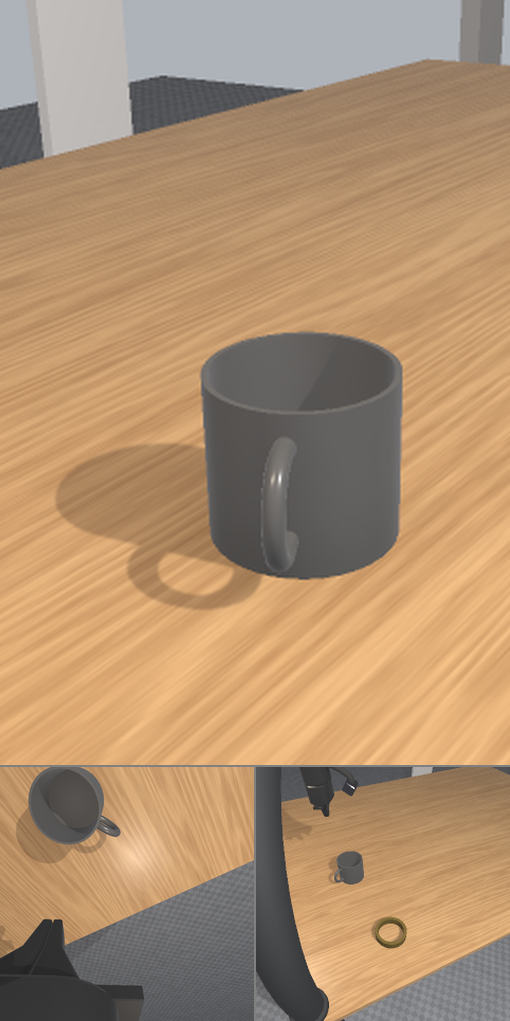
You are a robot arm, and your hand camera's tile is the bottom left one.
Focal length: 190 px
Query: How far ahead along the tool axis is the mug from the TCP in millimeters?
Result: 256 millimeters
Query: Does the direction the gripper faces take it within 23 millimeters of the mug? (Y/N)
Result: N
